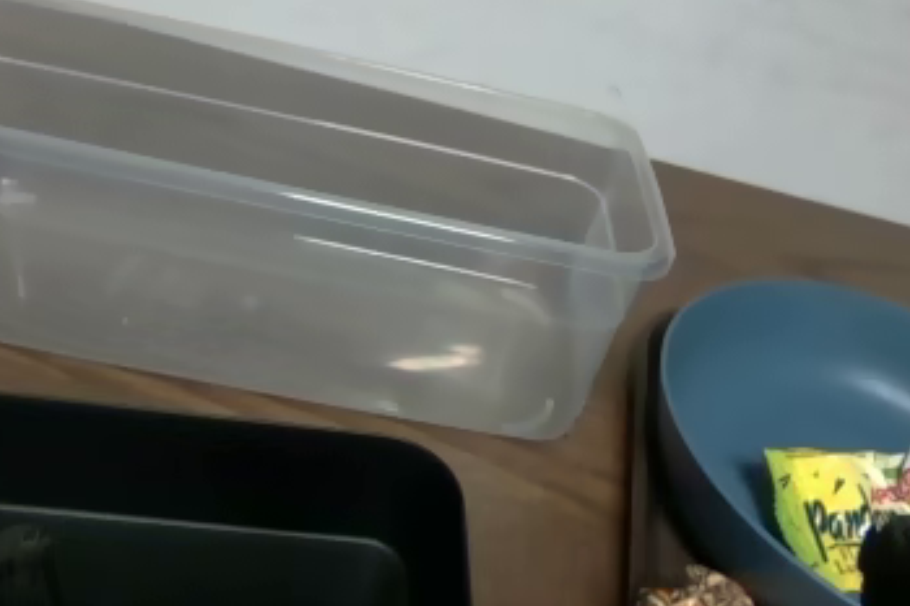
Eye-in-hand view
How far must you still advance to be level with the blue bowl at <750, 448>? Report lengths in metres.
0.221 m.
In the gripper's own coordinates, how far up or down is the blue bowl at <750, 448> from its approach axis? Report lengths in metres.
Down 0.158 m.
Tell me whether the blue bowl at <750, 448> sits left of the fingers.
Nope.
